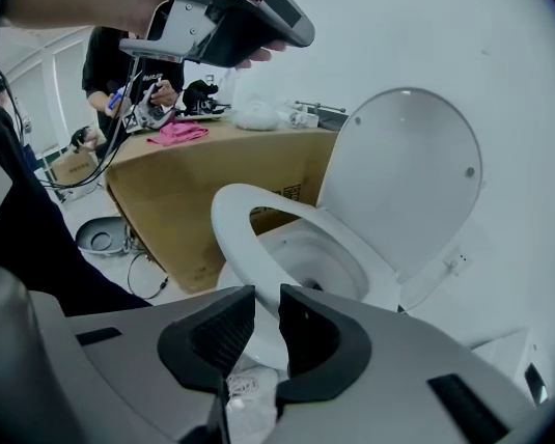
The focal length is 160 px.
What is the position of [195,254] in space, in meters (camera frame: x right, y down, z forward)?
(-0.279, 0.116, 0.491)

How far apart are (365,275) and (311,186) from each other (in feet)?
1.21

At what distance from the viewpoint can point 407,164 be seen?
269mm

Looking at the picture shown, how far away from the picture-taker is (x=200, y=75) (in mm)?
1483

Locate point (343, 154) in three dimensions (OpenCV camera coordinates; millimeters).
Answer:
(183, -182, 389)

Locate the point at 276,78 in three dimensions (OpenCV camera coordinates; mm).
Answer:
(9, -892, 754)

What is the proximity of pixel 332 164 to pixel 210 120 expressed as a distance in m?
0.53

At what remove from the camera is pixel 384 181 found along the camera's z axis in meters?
0.32

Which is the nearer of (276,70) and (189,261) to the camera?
(189,261)

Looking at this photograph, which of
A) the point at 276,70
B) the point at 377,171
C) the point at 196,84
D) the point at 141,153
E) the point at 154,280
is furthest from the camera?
the point at 276,70

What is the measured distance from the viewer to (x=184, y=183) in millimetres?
328

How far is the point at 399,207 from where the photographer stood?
30.8cm

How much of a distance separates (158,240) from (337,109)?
823 mm

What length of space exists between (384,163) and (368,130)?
0.09 meters

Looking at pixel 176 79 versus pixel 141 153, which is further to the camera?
pixel 176 79

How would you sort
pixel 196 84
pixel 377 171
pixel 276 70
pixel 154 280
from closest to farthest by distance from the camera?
1. pixel 377 171
2. pixel 196 84
3. pixel 154 280
4. pixel 276 70

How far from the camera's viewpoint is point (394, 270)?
0.34 meters

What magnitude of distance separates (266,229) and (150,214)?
0.39 m

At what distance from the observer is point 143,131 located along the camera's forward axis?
406 mm

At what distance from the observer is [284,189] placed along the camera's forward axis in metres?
0.53

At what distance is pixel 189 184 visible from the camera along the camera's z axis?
337 mm

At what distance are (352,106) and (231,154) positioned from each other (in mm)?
525

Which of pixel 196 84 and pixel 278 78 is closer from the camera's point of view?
pixel 196 84
